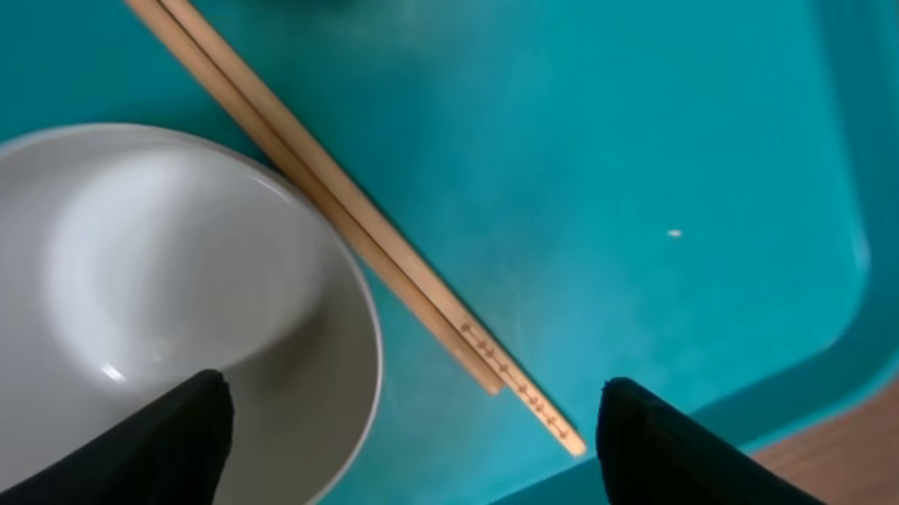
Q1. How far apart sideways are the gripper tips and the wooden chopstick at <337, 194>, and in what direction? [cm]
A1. left: 2.5

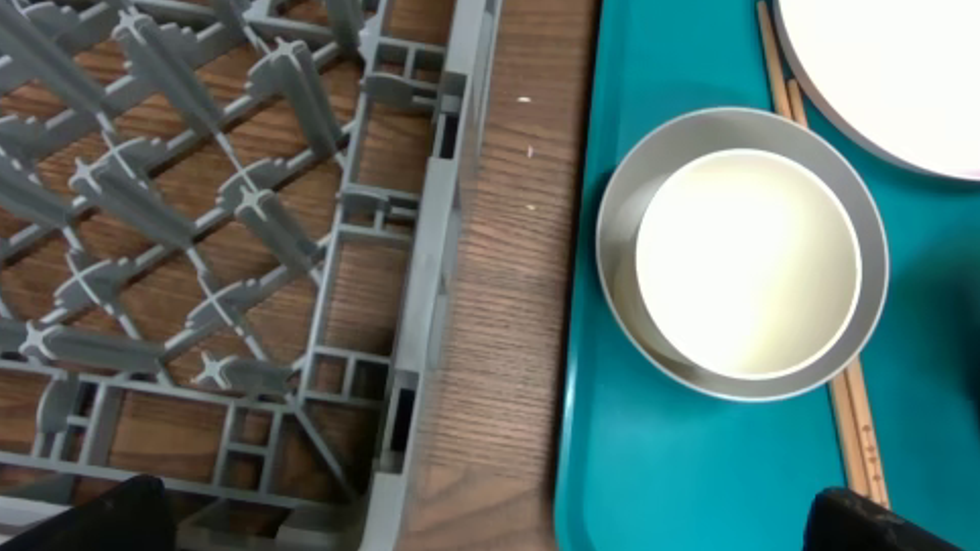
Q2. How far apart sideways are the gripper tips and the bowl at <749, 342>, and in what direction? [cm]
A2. right: 8.5

